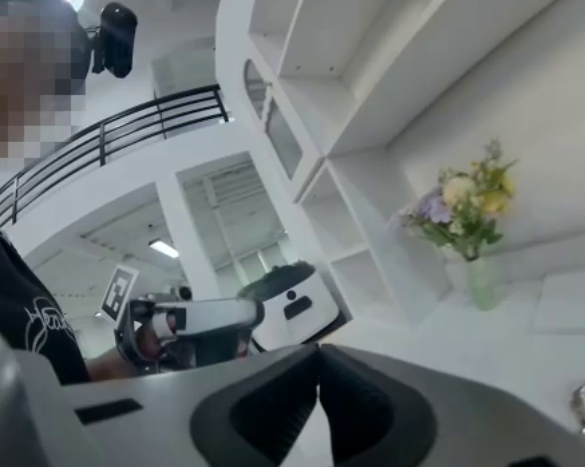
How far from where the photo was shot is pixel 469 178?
0.924 ft

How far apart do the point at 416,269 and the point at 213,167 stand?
7.125 feet

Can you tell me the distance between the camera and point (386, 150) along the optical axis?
57.7cm

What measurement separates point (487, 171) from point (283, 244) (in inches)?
150.35

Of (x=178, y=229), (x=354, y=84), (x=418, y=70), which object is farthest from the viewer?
(x=178, y=229)

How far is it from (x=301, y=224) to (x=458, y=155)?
1195mm

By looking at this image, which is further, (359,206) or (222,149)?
(222,149)

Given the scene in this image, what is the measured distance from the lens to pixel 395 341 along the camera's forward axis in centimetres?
42.9

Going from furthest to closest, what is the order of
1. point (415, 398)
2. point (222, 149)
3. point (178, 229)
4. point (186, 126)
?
point (186, 126)
point (222, 149)
point (178, 229)
point (415, 398)

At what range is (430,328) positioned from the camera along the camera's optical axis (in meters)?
0.392

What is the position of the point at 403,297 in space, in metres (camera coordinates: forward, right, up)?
(0.454, 0.284, -0.166)

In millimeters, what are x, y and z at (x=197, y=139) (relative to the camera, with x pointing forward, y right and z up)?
(2018, -1032, 1000)

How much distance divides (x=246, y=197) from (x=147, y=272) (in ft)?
8.518

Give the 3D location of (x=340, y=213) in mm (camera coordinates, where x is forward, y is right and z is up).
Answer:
(789, 192, 82)

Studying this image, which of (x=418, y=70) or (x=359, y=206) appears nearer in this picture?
(x=418, y=70)

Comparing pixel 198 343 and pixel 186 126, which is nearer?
pixel 198 343

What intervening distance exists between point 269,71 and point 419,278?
0.782 metres

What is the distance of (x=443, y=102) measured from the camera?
371 millimetres

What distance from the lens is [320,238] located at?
2.424ft

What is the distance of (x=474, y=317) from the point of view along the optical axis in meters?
0.318

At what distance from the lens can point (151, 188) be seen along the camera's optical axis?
6.170 ft

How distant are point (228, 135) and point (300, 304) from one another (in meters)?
1.951

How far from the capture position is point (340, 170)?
0.506m
